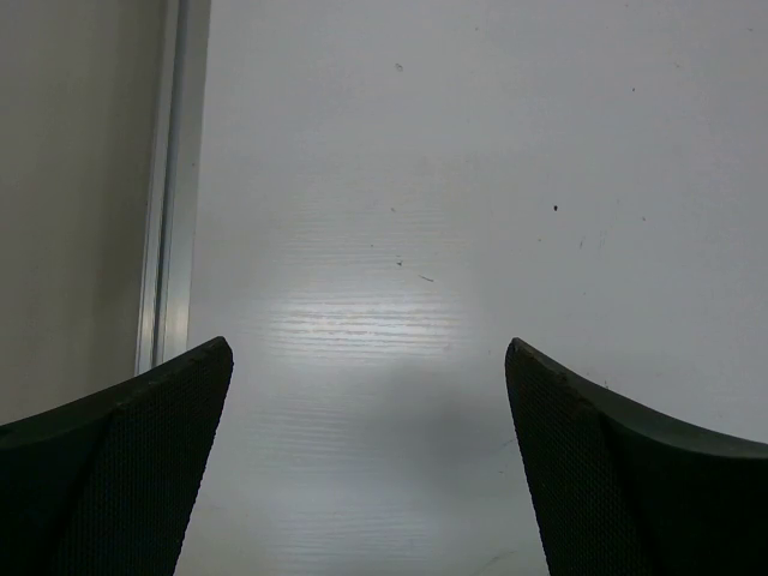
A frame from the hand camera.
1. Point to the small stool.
There isn't a small stool in this view.
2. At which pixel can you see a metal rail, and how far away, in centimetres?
(169, 180), 36.8 centimeters
